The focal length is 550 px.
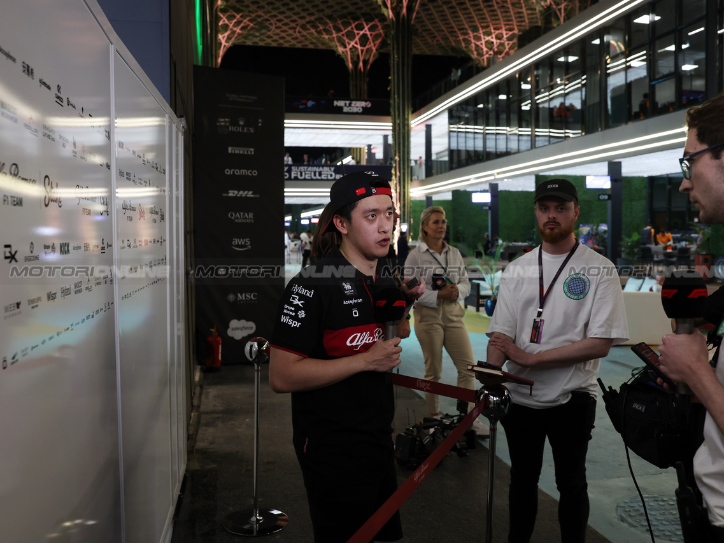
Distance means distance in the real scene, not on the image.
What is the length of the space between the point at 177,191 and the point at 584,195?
21650 mm

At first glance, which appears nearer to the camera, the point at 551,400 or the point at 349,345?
the point at 349,345

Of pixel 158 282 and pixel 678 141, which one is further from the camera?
pixel 678 141

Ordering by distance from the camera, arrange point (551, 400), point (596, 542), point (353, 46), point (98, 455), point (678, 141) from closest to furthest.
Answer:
1. point (98, 455)
2. point (551, 400)
3. point (596, 542)
4. point (678, 141)
5. point (353, 46)

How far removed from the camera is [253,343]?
2.83 m

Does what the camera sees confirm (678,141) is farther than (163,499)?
Yes

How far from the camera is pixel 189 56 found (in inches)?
222

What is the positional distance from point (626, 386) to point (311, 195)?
24462mm

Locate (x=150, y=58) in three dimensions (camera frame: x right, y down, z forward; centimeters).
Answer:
(-113, -114, 297)

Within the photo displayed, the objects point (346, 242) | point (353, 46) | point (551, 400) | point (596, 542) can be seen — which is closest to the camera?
point (346, 242)

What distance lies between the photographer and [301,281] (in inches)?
64.5

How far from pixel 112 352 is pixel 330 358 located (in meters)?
0.62

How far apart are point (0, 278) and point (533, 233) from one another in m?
25.2

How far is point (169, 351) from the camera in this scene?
273 centimetres

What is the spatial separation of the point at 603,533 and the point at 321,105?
69.4 feet

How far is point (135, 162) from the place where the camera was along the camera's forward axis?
195 centimetres

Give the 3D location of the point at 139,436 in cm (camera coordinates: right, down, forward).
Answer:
(-77, 57, 194)

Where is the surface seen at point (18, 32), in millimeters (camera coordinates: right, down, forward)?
(-561, -390, 910)

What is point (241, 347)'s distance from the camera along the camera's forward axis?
21.6 ft

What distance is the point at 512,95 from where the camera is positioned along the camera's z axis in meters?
21.2

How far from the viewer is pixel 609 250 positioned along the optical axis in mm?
17157

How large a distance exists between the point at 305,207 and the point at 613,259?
1825 inches

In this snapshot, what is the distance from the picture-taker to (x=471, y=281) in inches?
448
